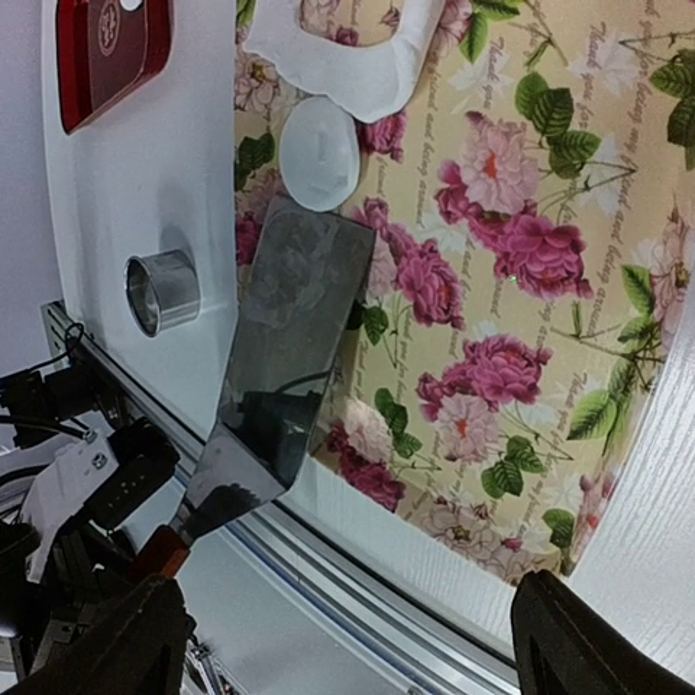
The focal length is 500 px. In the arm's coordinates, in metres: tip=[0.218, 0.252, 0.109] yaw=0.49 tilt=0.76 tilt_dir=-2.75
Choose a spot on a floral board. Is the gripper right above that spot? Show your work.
Floral board: pixel (532, 194)
Going straight down, the gripper lands at: (569, 405)
Error right in the image: about -0.023 m
Error up in the image: about 0.071 m
Image right, in the arm's axes = (cos(yaw), sin(yaw)) = (cos(0.49), sin(0.49)) = (0.882, 0.471)
Image up, in the arm's axes = (-sin(yaw), cos(yaw)) = (-0.471, 0.882)
Move = error right * image right + error up * image up = -0.023 * (0.882, 0.471) + 0.071 * (-0.471, 0.882) = (-0.054, 0.052) m
New position = tip + move = (0.218, 0.252) + (-0.054, 0.052) = (0.164, 0.304) m
Length of the move = sqrt((-0.054)^2 + 0.052^2) = 0.075 m
Lined up (within 0.02 m)? 0.075 >= 0.02, so no
